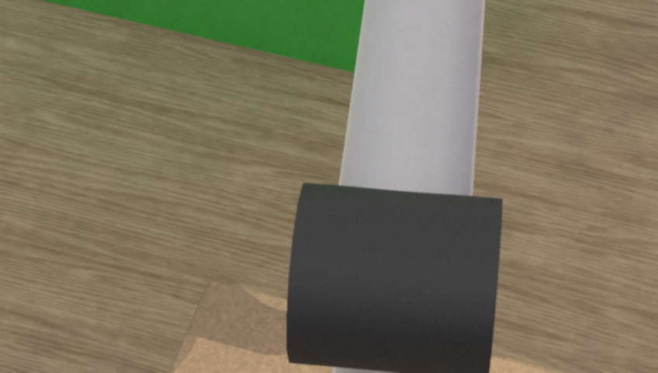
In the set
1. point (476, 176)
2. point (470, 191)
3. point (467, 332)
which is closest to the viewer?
point (467, 332)

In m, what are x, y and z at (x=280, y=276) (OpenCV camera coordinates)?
(-0.062, 0.114, 2.163)

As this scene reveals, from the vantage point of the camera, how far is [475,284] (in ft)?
2.542

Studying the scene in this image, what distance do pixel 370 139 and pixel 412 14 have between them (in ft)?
0.308

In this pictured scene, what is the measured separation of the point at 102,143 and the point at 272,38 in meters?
0.279

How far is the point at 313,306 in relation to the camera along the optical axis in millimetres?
782

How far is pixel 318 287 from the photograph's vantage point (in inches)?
30.71

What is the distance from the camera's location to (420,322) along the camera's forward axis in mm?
779

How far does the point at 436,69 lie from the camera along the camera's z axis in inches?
34.67

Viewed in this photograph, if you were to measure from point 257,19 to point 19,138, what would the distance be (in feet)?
1.187

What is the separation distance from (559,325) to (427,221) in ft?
4.444

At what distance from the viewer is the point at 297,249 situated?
2.568 ft

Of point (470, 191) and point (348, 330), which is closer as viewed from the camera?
point (348, 330)

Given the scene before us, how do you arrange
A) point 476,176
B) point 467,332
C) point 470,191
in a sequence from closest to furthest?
1. point 467,332
2. point 470,191
3. point 476,176

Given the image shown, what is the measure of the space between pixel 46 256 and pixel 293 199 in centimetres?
32.9

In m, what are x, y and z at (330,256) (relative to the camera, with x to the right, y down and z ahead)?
(0.001, 0.032, 0.781)

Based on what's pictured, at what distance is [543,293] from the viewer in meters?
2.142

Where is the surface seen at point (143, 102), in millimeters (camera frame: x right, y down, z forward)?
(-256, -116, 2345)

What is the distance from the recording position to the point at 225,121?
232.2 cm

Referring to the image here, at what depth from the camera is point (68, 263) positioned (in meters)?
2.180

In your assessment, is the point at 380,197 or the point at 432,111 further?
the point at 432,111

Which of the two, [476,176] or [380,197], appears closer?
[380,197]

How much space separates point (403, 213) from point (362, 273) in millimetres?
35
